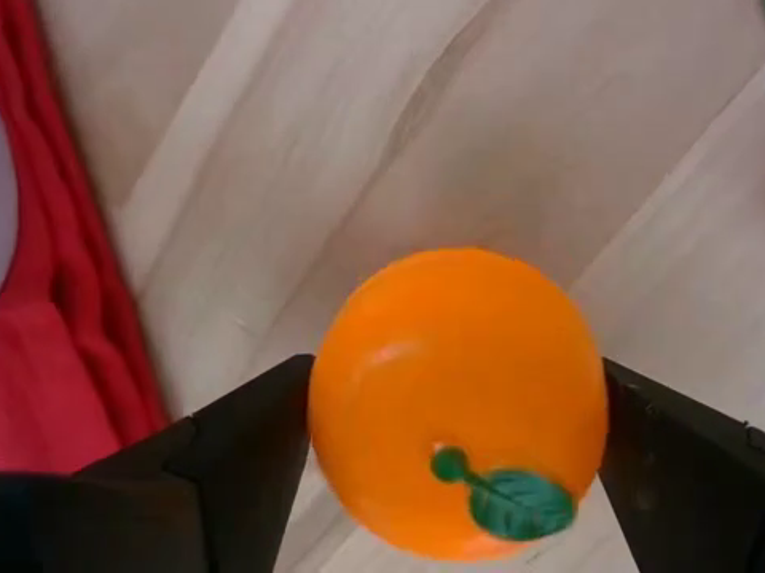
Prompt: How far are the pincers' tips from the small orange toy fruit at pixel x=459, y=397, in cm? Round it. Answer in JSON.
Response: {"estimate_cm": 4}

